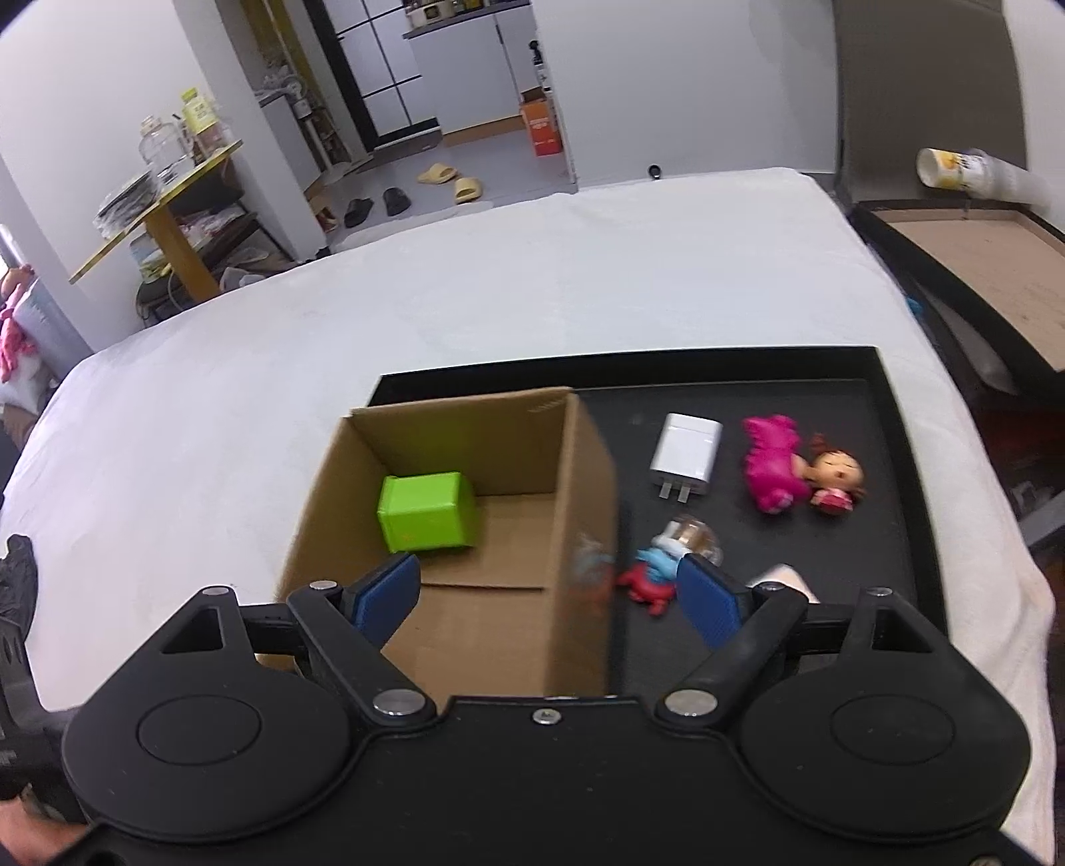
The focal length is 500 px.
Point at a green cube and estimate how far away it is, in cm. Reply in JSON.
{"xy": [426, 511], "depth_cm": 29.8}
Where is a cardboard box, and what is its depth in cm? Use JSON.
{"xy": [573, 533], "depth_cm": 22.6}
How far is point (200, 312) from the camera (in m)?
0.820
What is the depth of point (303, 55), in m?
2.249
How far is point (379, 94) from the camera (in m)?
2.601
